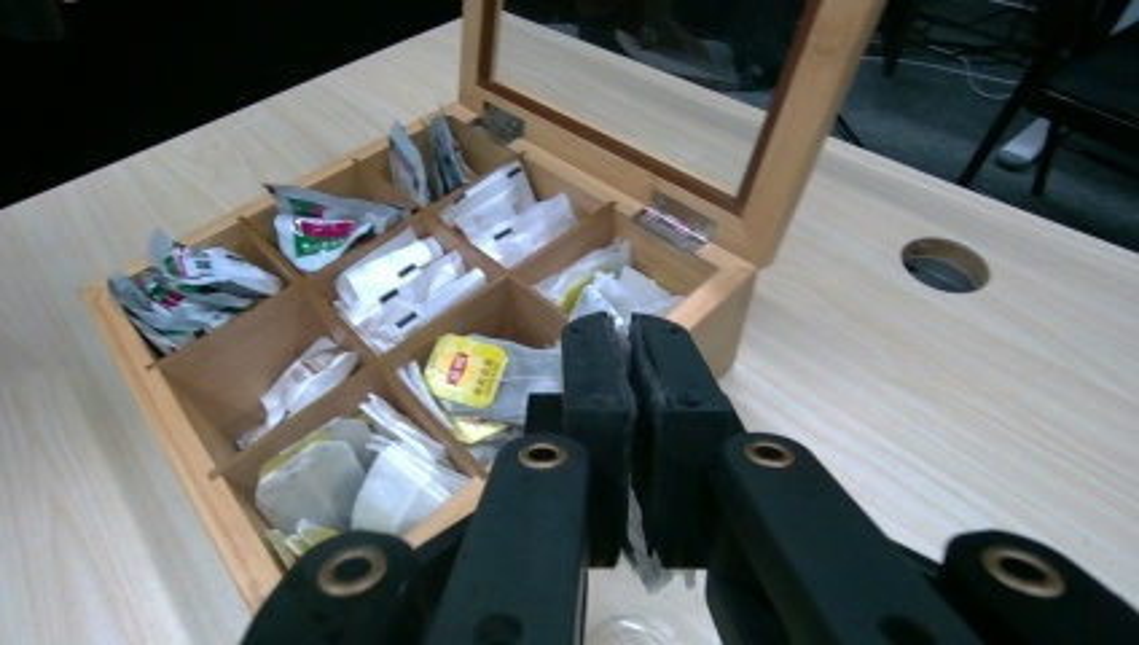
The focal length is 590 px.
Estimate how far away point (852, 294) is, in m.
0.348
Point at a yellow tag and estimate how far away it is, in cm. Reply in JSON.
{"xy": [463, 369], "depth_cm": 24.7}
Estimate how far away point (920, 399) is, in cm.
29.8
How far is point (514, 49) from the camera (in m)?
0.337
